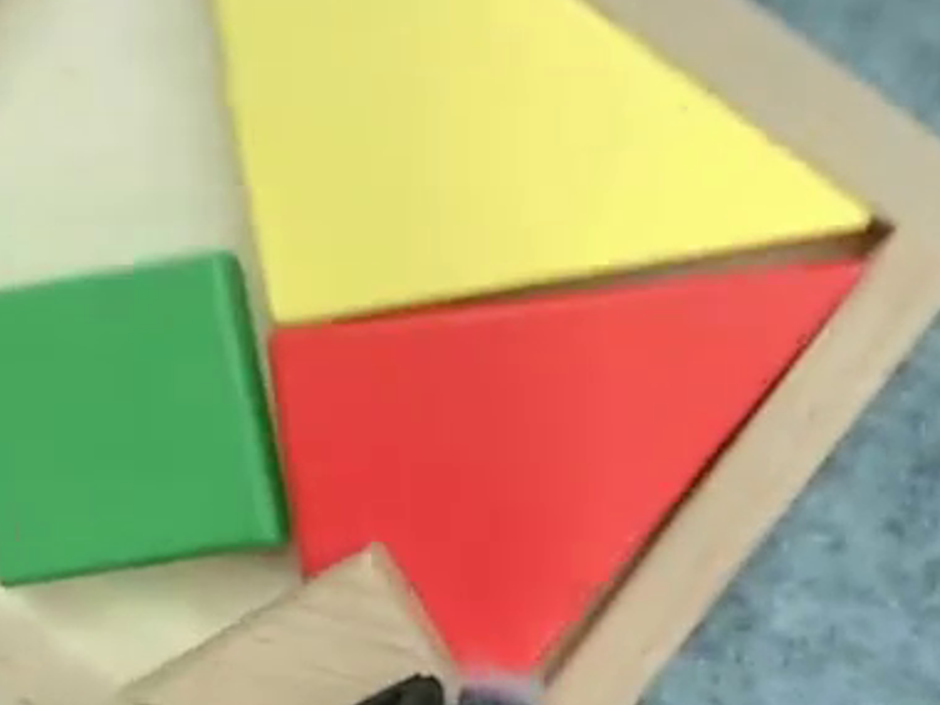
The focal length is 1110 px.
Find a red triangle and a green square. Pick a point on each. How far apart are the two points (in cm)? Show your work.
Red triangle: pixel (503, 441), depth ≈ 12.9 cm
Green square: pixel (107, 392), depth ≈ 13.0 cm
Difference across the image ≈ 4.6 cm
Depth difference = 13.0 − 12.9 = 0.1 cm
Total distance = √(difference across the image² + depth difference²) = √(4.6² + 0.1²) = 4.6 cm
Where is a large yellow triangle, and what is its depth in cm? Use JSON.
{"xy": [453, 132], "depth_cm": 12.4}
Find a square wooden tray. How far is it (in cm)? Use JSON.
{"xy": [8, 119], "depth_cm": 13.4}
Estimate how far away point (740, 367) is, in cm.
12.7
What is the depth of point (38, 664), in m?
0.140
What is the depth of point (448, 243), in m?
0.126
